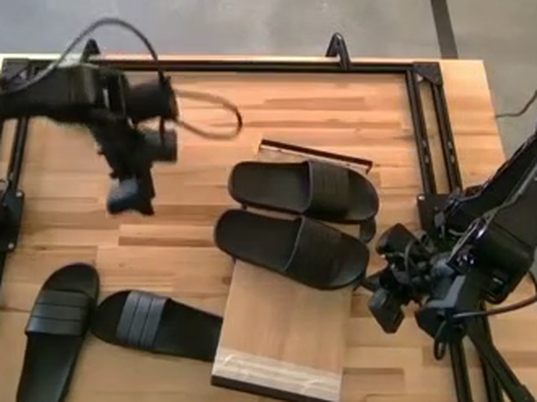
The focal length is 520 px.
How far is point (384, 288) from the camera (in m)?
0.730
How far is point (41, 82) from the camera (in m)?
0.672
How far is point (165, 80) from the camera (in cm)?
74.2
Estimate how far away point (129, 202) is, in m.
0.730
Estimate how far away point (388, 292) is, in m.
0.726
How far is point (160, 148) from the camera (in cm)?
76.6
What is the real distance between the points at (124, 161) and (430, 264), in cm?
45.9
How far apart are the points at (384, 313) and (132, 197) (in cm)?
38.3
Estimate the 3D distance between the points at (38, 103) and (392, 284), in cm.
55.7
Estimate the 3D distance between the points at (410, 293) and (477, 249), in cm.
14.4
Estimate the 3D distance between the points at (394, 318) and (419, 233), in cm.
15.9
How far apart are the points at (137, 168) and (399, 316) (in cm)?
43.0
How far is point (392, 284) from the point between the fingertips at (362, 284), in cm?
9.5
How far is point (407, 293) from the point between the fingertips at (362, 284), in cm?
9.9
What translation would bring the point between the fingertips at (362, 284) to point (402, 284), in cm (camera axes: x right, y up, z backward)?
3.2, 2.4, 9.3
